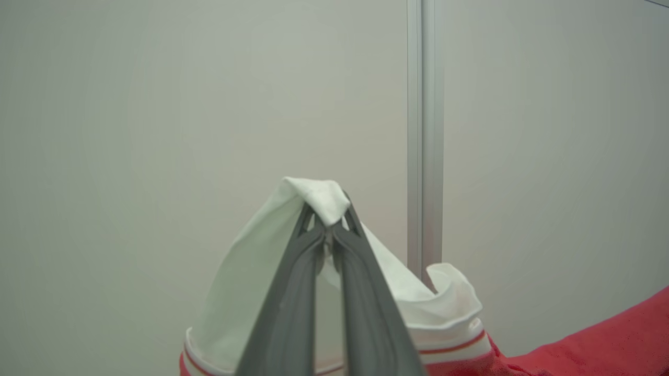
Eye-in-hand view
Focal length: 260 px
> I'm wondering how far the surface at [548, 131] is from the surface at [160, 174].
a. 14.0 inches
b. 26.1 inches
b
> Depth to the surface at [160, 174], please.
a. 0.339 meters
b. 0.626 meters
a
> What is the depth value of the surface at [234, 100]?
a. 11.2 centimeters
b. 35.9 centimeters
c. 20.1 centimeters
b
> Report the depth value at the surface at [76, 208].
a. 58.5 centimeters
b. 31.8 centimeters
b
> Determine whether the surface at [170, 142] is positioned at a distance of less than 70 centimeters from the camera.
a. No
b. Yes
b
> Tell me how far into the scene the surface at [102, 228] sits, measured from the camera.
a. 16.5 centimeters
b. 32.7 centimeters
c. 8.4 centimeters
b
